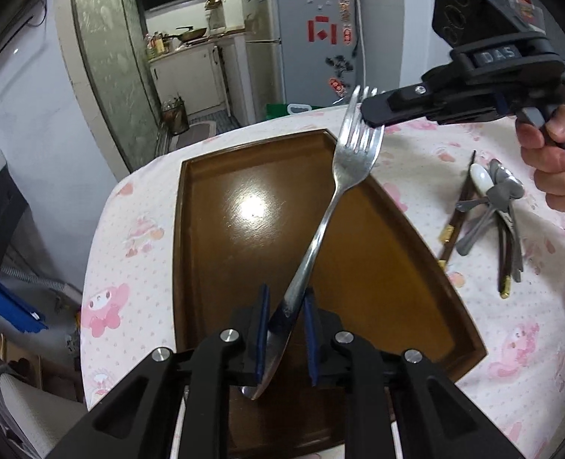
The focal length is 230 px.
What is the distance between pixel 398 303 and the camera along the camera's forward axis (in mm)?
136

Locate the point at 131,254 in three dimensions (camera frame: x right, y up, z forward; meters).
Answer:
(-0.152, -0.024, 0.196)

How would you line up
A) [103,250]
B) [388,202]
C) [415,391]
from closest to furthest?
[415,391] < [388,202] < [103,250]

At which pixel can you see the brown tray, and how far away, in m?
(213, 271), 0.166 m

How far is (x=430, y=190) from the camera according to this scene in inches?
8.55

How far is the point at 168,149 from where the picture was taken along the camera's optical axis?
1537 millimetres

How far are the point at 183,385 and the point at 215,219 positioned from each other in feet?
0.509

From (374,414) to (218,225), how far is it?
18.1cm

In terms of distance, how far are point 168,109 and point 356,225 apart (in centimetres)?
201.3

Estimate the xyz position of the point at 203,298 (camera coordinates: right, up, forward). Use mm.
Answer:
(-56, -49, 151)

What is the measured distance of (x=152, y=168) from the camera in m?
0.292

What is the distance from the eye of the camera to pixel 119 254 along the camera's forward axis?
0.642 feet

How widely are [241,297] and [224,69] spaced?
5.699 ft

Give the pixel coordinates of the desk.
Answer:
(519, 323)

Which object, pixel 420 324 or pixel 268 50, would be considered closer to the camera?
pixel 420 324

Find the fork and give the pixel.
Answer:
(327, 214)

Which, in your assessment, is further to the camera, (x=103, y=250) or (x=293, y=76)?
(x=293, y=76)

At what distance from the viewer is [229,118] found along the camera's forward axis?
1759 millimetres

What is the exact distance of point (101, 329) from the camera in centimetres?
14.2

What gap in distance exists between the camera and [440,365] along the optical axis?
0.331 feet
